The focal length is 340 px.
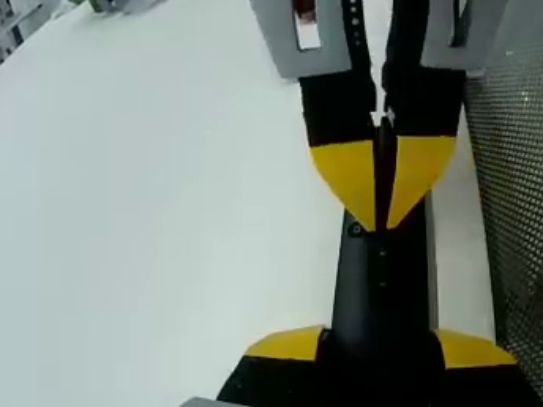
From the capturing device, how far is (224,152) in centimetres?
21.3

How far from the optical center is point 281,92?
0.779 feet

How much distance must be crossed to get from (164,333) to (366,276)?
0.335ft

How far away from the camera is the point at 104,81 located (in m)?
0.33

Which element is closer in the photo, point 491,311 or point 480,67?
point 480,67

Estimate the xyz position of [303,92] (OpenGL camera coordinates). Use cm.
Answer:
(0.9, 3.3, -9.7)

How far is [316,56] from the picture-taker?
0.09 meters

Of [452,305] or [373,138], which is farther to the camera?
[452,305]

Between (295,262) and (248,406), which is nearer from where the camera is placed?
(248,406)

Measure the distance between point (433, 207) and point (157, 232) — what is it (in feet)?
0.50

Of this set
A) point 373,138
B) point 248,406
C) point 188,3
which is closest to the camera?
point 248,406

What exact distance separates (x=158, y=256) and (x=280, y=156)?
0.09 m

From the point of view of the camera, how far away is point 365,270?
130 mm

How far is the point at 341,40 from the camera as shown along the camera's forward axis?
85 millimetres

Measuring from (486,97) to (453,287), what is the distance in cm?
14.1

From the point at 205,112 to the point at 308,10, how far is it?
0.561 ft

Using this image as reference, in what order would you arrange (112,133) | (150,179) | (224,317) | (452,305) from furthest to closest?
(112,133) > (150,179) > (224,317) > (452,305)

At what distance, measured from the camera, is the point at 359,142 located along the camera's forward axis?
10.3 cm

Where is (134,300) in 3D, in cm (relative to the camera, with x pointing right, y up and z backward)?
(-7.7, -5.2, -16.6)

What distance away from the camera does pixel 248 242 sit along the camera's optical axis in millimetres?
170

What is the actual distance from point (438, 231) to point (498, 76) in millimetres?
128

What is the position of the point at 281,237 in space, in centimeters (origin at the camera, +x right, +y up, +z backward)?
(0.5, -1.7, -16.6)

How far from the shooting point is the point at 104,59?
1.243 feet
